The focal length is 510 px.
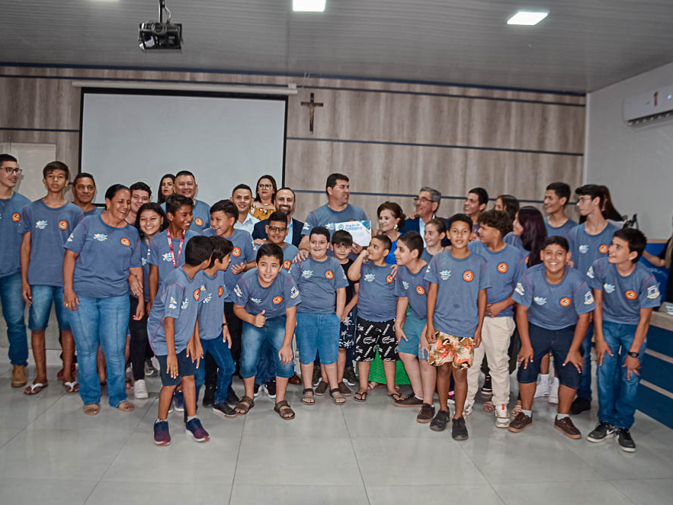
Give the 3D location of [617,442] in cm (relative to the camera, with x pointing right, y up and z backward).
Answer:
(172, -116, -314)

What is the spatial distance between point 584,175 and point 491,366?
5393 mm

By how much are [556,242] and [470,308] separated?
0.66 meters

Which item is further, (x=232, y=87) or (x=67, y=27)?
(x=232, y=87)

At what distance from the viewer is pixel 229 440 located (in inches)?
115

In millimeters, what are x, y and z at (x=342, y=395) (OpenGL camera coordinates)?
(43, -1027, -3675)

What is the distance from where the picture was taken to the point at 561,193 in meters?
3.83

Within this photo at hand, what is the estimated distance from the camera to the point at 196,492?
2.34 meters

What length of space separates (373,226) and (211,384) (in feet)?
15.4

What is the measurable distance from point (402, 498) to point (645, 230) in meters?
5.71

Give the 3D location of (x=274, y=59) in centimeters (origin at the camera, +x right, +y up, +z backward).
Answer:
(-80, 246, -650)

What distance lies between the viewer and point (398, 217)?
12.8 ft

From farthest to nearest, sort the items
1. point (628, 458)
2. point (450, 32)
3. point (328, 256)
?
point (450, 32) > point (328, 256) > point (628, 458)

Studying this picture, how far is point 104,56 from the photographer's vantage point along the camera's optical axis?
21.6ft

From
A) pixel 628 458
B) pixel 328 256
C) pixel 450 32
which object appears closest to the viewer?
pixel 628 458

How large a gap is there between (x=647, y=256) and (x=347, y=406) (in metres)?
3.23

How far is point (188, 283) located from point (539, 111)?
21.3ft

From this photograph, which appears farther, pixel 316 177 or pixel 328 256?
pixel 316 177

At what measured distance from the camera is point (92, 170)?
715 centimetres

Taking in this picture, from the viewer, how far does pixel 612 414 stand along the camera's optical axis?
3.22 m

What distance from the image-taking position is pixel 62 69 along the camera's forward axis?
7014 mm

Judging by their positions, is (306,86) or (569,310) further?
(306,86)

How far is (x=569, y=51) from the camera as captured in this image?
5886mm
